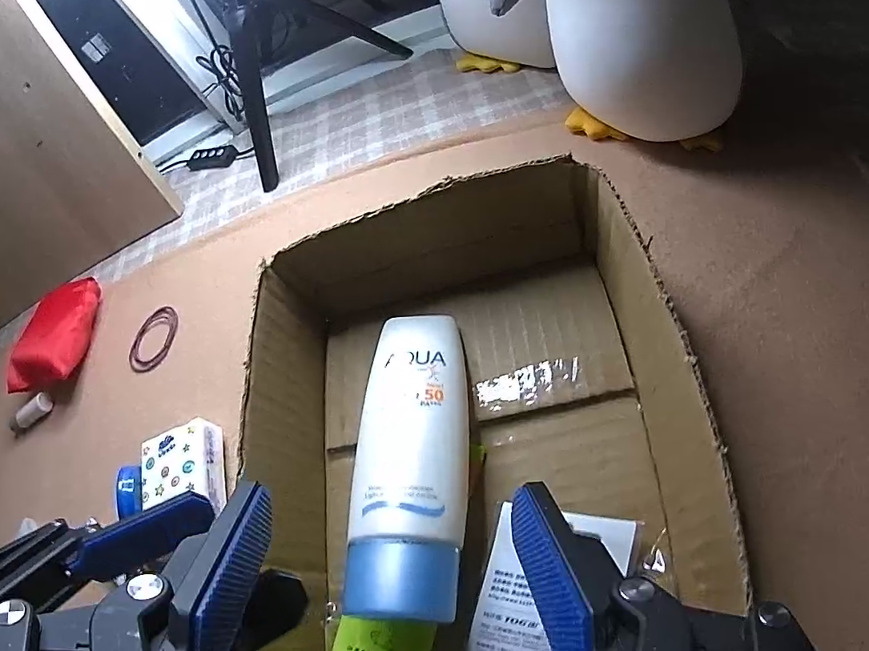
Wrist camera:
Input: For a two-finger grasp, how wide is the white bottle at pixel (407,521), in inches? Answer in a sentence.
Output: The span of the white bottle at pixel (407,521) from edge to edge is 1.8 inches.
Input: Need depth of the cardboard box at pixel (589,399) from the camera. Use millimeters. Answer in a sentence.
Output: Seen from the camera, the cardboard box at pixel (589,399) lies at a depth of 207 millimeters.
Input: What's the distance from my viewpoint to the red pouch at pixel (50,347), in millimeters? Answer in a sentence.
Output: In this image, the depth of the red pouch at pixel (50,347) is roughly 364 millimeters.
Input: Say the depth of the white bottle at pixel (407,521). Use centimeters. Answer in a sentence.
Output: The distance between the lens and the white bottle at pixel (407,521) is 17.5 centimeters.
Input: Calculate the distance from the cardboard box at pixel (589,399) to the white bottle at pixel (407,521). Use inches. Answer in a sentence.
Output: distance from the cardboard box at pixel (589,399) to the white bottle at pixel (407,521) is roughly 3.8 inches
